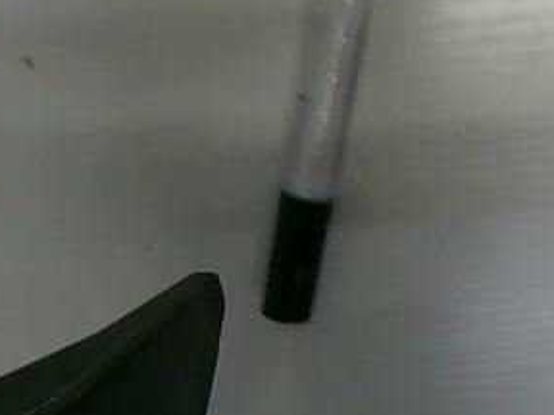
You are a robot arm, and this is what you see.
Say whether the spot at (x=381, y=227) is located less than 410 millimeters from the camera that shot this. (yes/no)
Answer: yes
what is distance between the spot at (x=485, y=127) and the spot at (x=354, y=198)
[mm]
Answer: approx 39 millimeters
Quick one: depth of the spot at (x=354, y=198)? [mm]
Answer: It's 199 millimeters away.
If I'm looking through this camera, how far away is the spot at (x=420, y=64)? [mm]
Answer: Somewhere near 189 millimeters.
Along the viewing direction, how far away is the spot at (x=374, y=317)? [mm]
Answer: Maybe 207 millimeters.
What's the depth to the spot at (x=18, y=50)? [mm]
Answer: I'd estimate 200 millimeters.
